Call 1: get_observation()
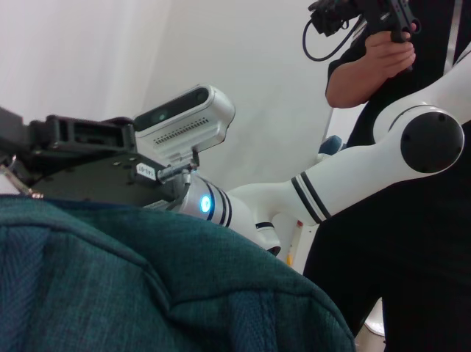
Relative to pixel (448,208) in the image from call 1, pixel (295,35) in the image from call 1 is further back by 58 centimetres.
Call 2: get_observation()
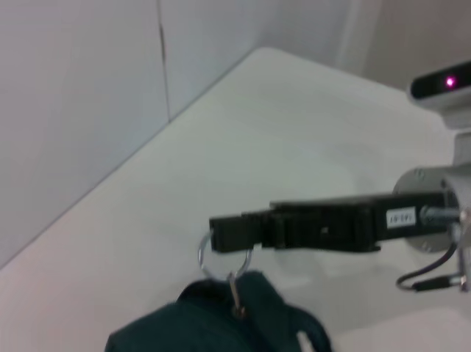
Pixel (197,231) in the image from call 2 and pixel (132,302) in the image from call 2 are 10 centimetres apart.
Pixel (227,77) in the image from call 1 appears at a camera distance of 142 centimetres.
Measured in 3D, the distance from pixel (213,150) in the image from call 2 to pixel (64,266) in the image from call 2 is 23 centimetres.
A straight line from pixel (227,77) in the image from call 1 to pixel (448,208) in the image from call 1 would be 80 centimetres long.
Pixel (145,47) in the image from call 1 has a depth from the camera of 128 centimetres.
